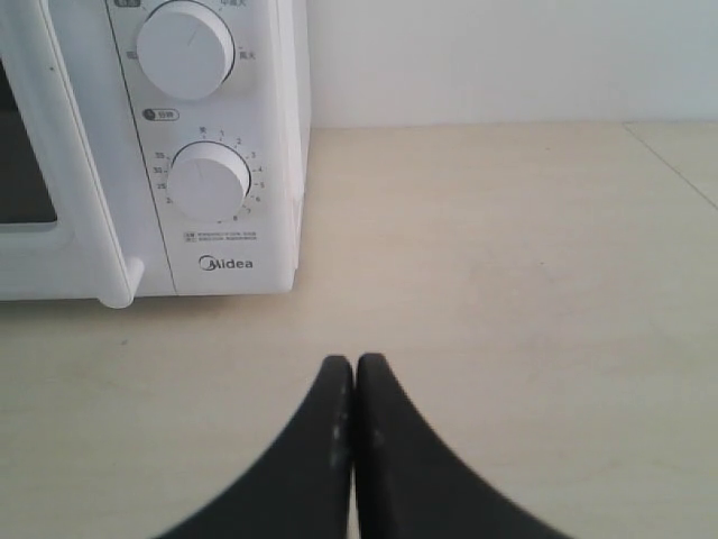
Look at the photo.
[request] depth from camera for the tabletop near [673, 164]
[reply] 59.6 cm
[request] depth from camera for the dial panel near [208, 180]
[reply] 31.7 cm
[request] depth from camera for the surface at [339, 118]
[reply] 66.9 cm
